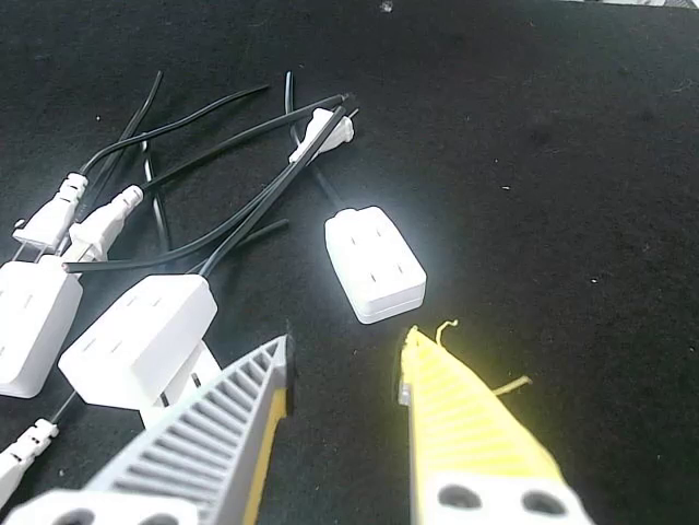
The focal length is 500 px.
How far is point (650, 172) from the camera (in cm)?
27.3
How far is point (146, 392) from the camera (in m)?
0.16
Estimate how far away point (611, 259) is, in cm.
23.7
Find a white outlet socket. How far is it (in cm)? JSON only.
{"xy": [376, 264], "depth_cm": 20.5}
